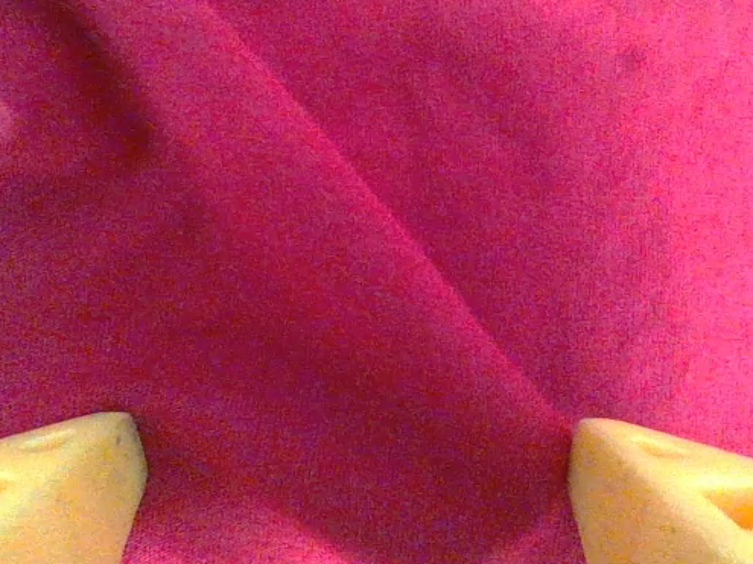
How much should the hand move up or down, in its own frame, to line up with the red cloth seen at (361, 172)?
Up: 3.7 centimetres
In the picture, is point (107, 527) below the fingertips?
Yes
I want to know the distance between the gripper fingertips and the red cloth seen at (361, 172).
Approx. 4.3 centimetres
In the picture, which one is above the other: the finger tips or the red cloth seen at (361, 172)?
The red cloth seen at (361, 172)
